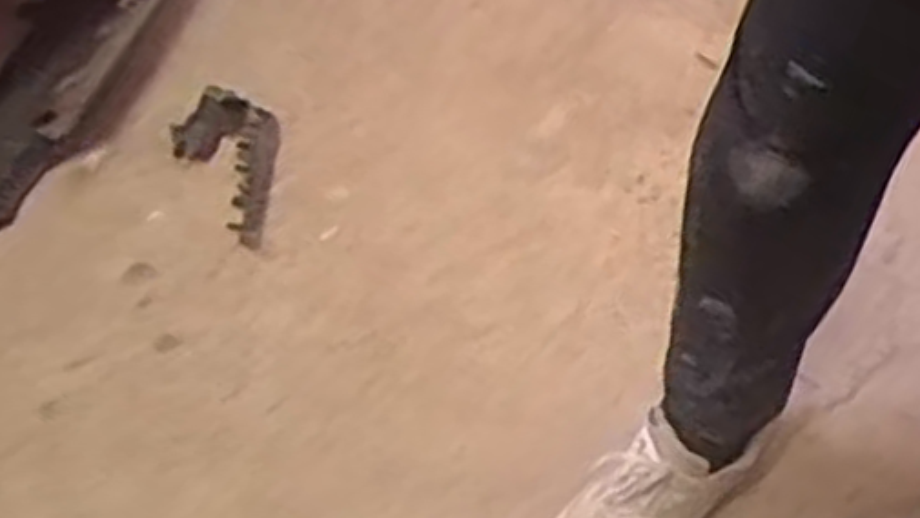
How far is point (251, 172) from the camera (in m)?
1.338
